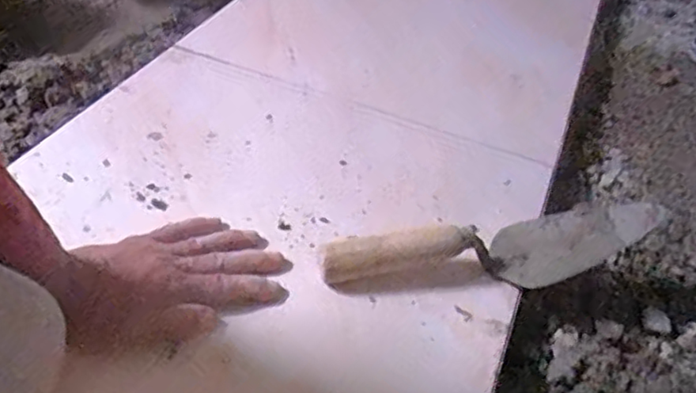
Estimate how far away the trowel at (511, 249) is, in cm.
54.8
